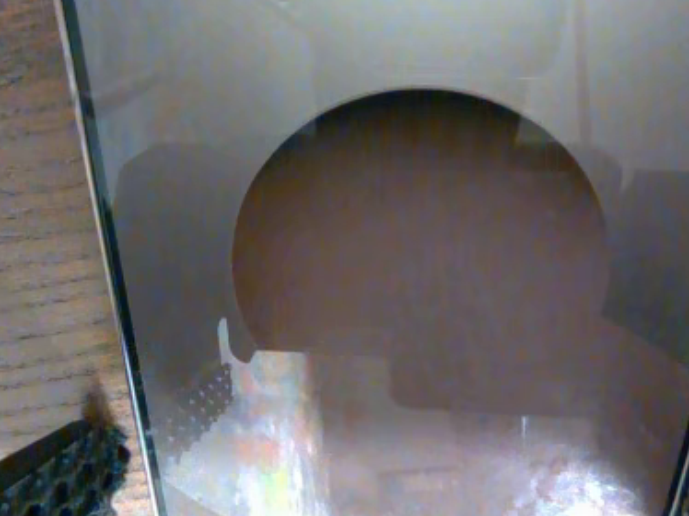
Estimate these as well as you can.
What planar move lines the claw up with the phone located at 420,190, no forward motion? (Unit: cm) Reply in plain English.
To face the phone located at 420,190 head-on, the hand should translate 0.5cm to the right and 4.4cm up.
Find the distance between the phone located at 420,190 and the camera. (Unit: cm) Reply in plain English.
The distance between the lens and the phone located at 420,190 is 7.8cm.
